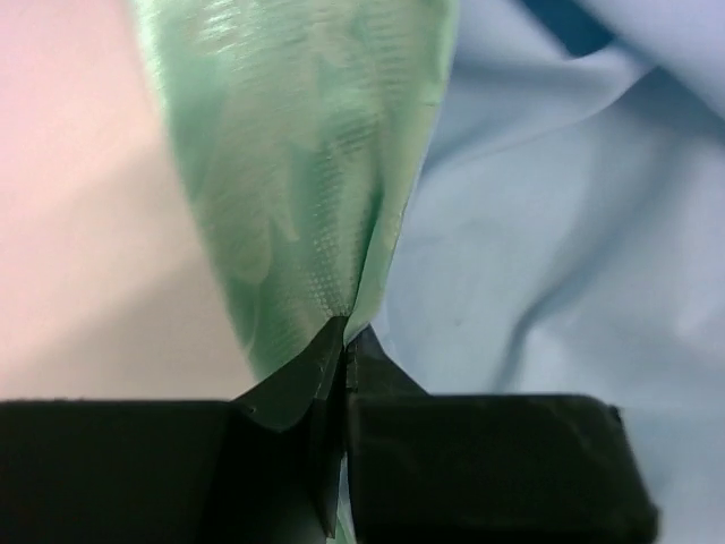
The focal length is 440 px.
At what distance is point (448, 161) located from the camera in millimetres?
146

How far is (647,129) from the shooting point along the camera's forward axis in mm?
139

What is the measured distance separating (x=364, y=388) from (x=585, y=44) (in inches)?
4.73

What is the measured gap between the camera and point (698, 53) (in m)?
0.12

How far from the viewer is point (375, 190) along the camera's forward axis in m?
0.14

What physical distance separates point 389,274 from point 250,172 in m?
0.06

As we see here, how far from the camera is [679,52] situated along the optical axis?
0.407 ft

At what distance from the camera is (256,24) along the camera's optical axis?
0.453 feet

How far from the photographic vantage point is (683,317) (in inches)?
5.82

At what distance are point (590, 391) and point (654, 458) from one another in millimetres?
39

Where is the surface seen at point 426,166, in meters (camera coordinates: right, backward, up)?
(0.020, -0.146, 0.037)

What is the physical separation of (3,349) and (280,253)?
0.13 meters

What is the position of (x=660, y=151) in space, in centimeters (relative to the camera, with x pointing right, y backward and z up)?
(9.4, -13.9, 4.0)

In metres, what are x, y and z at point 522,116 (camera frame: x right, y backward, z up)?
(0.050, -0.140, 0.052)

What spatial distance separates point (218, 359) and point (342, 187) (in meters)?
0.08

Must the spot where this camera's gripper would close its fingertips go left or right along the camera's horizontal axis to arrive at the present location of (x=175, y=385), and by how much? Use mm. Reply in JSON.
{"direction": "left", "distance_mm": 70}

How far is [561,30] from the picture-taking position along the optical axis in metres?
0.13

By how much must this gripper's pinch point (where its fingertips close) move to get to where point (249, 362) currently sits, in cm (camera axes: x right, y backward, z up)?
(-3.8, -1.9, -1.6)

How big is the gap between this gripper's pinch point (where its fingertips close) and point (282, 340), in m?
0.03

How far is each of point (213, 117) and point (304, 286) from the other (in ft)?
0.21

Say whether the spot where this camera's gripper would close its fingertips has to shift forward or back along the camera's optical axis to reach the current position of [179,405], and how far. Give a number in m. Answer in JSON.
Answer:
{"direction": "back", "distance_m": 0.116}

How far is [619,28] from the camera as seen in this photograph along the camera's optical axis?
12.7 cm
